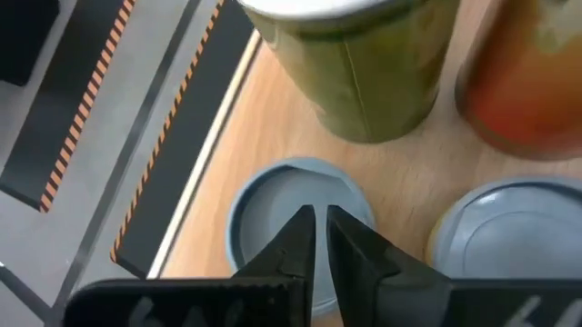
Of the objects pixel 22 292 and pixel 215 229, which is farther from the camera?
pixel 22 292

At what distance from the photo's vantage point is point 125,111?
4.734 ft

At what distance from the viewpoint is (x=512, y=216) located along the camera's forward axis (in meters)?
0.099

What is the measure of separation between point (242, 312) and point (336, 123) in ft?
0.356

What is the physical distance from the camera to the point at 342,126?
13.4cm

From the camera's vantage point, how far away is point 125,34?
1.559m

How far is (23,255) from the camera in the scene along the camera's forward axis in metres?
1.490

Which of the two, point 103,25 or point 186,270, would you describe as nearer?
point 186,270

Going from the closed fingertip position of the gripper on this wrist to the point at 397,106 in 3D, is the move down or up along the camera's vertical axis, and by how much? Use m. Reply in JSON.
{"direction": "up", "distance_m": 0.041}

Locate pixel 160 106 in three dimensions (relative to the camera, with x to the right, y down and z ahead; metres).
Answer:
(-0.623, -0.278, 1.372)

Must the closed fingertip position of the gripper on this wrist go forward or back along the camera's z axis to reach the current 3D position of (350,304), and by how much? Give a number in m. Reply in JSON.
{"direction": "back", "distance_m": 0.036}

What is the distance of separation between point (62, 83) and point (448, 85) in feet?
6.872

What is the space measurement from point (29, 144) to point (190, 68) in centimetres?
110.2

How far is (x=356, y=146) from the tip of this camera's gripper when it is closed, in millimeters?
56

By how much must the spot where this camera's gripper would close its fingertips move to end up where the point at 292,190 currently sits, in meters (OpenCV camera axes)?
(-0.011, -0.007, 0.034)

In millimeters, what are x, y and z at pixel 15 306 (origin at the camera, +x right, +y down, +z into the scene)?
(-1367, 692, 1441)

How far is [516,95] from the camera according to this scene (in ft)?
0.313

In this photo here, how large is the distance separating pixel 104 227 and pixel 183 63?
846 millimetres

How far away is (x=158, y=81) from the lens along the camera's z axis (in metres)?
1.408

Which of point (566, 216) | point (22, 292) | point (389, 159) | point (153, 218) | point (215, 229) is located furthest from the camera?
point (22, 292)

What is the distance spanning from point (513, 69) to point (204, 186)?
0.508 feet

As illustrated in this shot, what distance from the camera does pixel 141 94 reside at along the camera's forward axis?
1.428m

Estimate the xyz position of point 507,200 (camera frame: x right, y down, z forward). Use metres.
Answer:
(0.073, 0.012, 0.099)

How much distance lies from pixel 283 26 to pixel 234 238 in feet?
0.334

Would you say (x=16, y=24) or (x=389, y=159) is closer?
(x=389, y=159)

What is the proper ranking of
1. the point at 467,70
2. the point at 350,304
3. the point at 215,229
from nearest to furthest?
the point at 350,304 → the point at 467,70 → the point at 215,229

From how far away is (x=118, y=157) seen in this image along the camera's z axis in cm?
140.0
